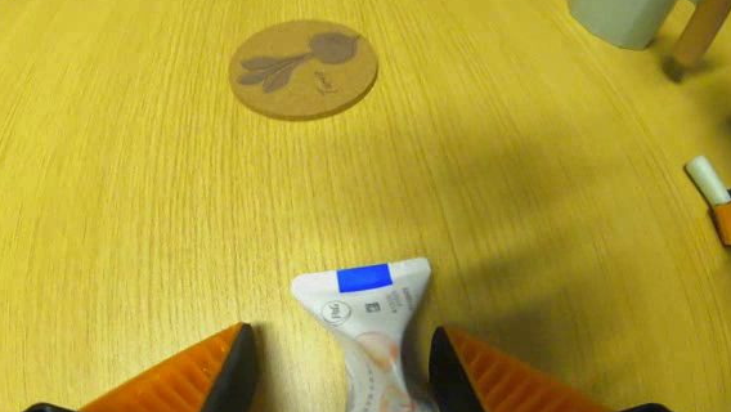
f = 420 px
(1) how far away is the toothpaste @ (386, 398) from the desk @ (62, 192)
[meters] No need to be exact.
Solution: Around 0.18 metres.
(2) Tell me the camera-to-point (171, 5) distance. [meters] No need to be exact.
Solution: Around 0.24 metres.
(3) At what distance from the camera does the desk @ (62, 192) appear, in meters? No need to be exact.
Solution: Around 0.17 metres.
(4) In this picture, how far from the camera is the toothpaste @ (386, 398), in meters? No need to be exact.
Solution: Around 0.12 metres.
